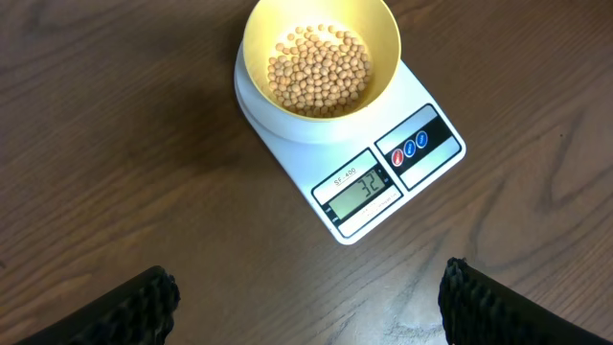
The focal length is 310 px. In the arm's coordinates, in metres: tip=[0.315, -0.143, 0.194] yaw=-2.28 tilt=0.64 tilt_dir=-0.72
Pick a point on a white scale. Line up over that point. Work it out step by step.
White scale: at (358, 175)
Where the gripper would land: (305, 247)
Offset right in the picture ≈ 0.048 m
Offset up in the picture ≈ 0.066 m
Picture right, in the arm's axes = (cos(yaw), sin(yaw)) = (cos(-2.28), sin(-2.28)) = (-0.651, -0.759)
Picture up, in the arm's axes = (-sin(yaw), cos(yaw)) = (0.759, -0.651)
Move = offset right × picture right + offset up × picture up = 0.048 × (-0.651, -0.759) + 0.066 × (0.759, -0.651) = (0.019, -0.079) m
Target = tip + move = (0.315, -0.143) + (0.019, -0.079) = (0.334, -0.222) m
Length of the move = √(0.019² + (-0.079)²) = 0.081 m
Lined up before moving (within 0.02 m)? 0.081 ≥ 0.02, so no
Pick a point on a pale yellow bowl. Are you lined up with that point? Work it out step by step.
Pale yellow bowl: at (362, 17)
Where the gripper would land: (305, 247)
Offset right in the picture ≈ 0.045 m
Offset up in the picture ≈ 0.190 m
Picture right, in the arm's axes = (cos(yaw), sin(yaw)) = (cos(-2.28), sin(-2.28)) = (-0.651, -0.759)
Picture up, in the arm's axes = (-sin(yaw), cos(yaw)) = (0.759, -0.651)
Move = offset right × picture right + offset up × picture up = 0.045 × (-0.651, -0.759) + 0.190 × (0.759, -0.651) = (0.115, -0.158) m
Target = tip + move = (0.315, -0.143) + (0.115, -0.158) = (0.430, -0.301) m
Length of the move = √(0.115² + (-0.158)²) = 0.195 m
Lined up (within 0.02 m)? 0.195 ≥ 0.02, so no
